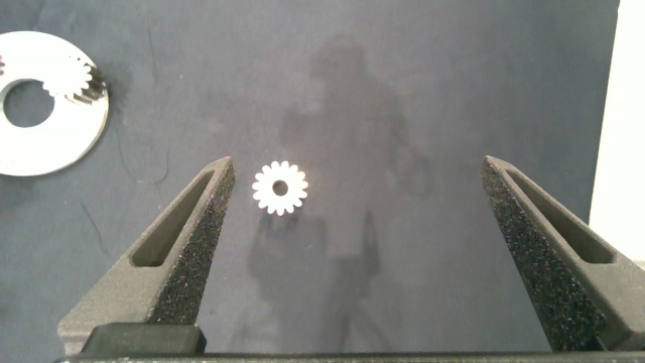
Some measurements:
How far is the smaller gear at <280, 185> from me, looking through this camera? 12.3 inches
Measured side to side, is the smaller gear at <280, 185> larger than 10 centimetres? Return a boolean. false
